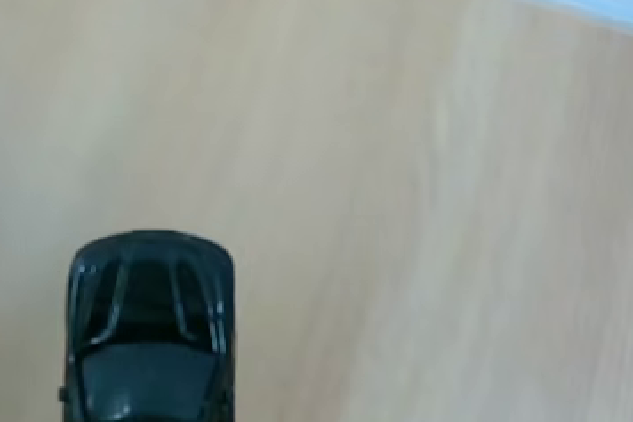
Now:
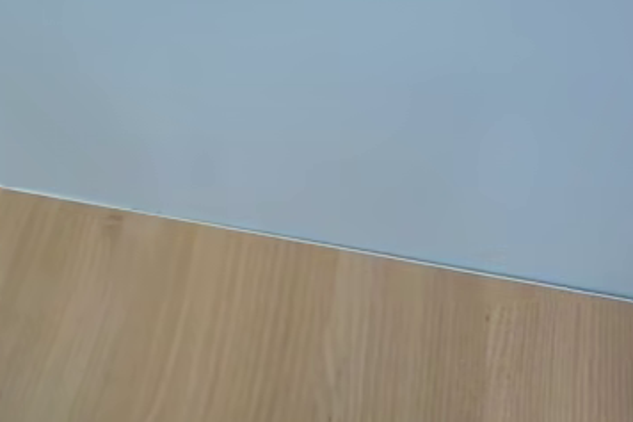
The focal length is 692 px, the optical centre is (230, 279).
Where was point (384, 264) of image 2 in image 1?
[529, 6]
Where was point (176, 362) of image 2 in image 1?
[241, 96]
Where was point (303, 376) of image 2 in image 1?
[405, 135]
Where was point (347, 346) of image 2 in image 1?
[468, 105]
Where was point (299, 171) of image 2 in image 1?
out of view
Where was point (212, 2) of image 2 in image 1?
out of view
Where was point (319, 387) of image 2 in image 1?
[425, 151]
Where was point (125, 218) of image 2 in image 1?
out of view
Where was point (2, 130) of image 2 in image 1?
out of view
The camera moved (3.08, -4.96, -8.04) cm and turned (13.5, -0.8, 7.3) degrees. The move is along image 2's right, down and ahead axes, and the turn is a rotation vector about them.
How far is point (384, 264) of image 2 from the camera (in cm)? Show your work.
In image 1: (529, 6)
Lens distortion: small
Corrected for the turn = (529, 6) rotated by (-13.5, 0.8, -7.3) degrees = (495, 147)
Shift in y = 147 - 264 = -117 px
Pixels from centre = 147 - 279 = -132 px
Depth = (focal length * move down - pixels from centre * move ahead) / shift = (692 * (-4.96) - (-132) * (-8.04)) / (-117) = (-3432.32 - 1061.28) / (-117) = -4493.6 / (-117) = 38.4 cm
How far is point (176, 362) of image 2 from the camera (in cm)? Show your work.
In image 1: (241, 96)
Lens distortion: small
Corrected for the turn = (241, 96) rotated by (-13.5, 0.8, -7.3) degrees = (238, 262)
Shift in y = 262 - 362 = -100 px
Pixels from centre = 262 - 279 = -17 px
Depth = (focal length * move down - pixels from centre * move ahead) / shift = (692 * (-4.96) - (-17) * (-8.04)) / (-100) = (-3432.32 - 136.68) / (-100) = -3569 / (-100) = 35.7 cm
